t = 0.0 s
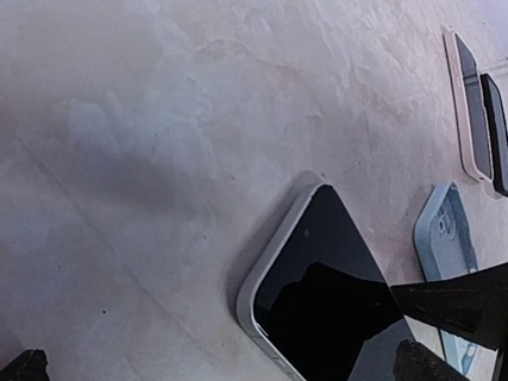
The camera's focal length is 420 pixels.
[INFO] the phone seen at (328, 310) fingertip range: 8.4 cm
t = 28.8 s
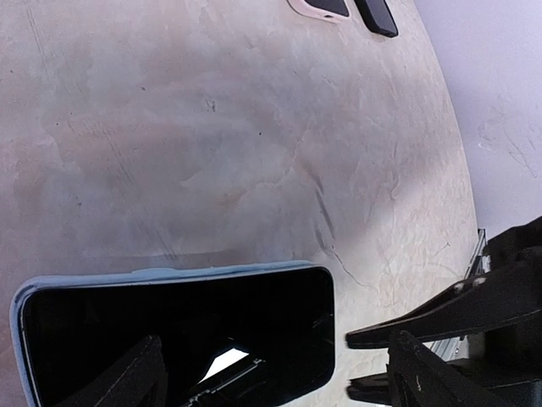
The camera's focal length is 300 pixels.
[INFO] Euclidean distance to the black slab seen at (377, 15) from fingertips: 34.2 cm
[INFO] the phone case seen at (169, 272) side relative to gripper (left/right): Left
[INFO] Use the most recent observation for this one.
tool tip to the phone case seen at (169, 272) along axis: 3.3 cm
